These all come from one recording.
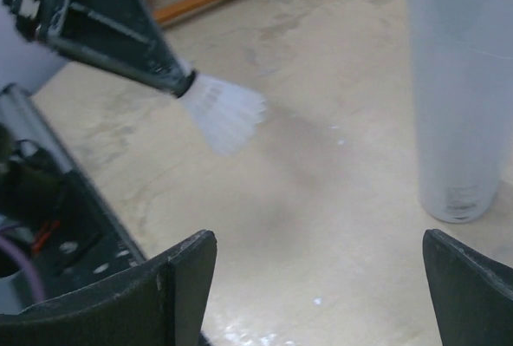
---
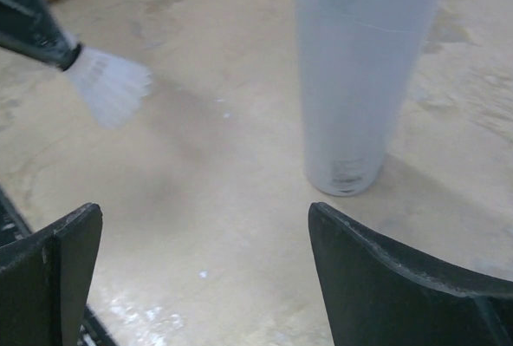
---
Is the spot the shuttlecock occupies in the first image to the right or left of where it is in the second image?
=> Right.
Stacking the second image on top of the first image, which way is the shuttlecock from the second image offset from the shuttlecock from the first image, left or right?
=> Left.
